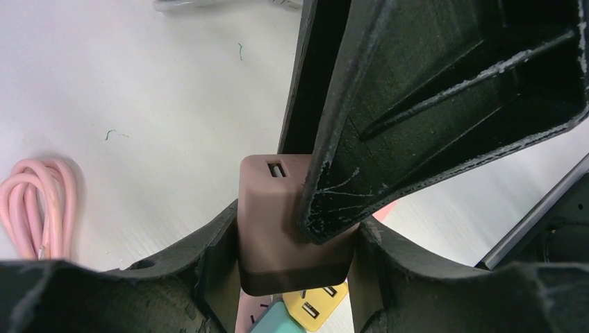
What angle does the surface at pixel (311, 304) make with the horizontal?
About 4 degrees
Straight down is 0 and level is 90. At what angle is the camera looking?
About 11 degrees
